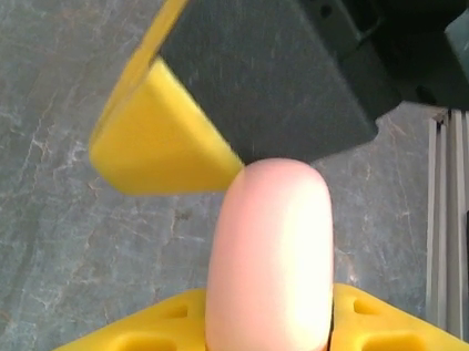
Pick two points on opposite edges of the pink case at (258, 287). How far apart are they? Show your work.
Real size ≈ 2.0 cm
Opposite edges: (206, 287), (333, 287)
Apparent size = 333 - 206 = 127 px
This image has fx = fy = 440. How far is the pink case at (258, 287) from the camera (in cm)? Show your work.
Depth = focal length × real size / apparent size = 440 × 2.0 / 127 = 6.9 cm
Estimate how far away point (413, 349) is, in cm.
6.7
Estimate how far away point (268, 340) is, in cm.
6.1
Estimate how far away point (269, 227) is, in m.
0.068
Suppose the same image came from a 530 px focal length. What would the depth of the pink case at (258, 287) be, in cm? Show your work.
Depth = focal length × real size / apparent size = 530 × 2.0 / 127 = 8.3 cm
